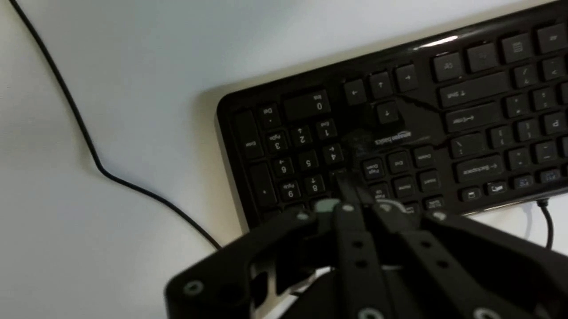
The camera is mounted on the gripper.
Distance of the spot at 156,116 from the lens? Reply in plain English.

258 mm from the camera.

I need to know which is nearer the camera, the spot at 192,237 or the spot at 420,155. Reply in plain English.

The spot at 420,155 is closer.

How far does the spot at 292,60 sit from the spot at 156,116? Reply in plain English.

I'd say 115 mm.

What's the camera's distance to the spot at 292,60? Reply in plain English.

I'd say 246 mm.

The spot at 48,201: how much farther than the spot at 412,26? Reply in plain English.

The gap is 39 mm.

